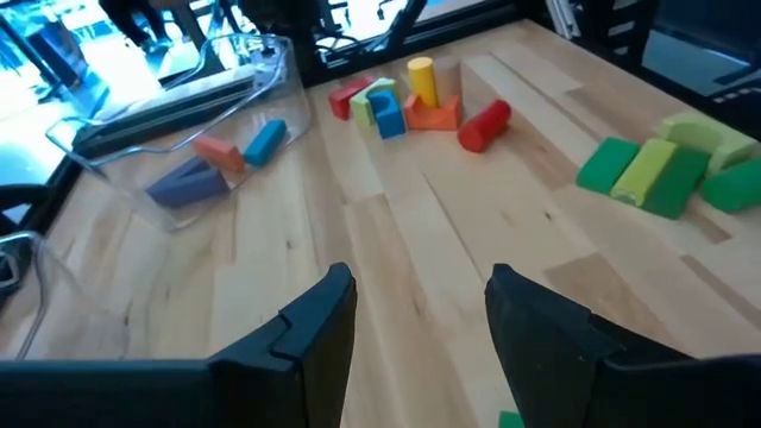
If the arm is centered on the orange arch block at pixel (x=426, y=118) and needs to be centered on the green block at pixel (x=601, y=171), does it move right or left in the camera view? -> Right
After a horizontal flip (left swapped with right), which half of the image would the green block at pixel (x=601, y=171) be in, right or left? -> Left
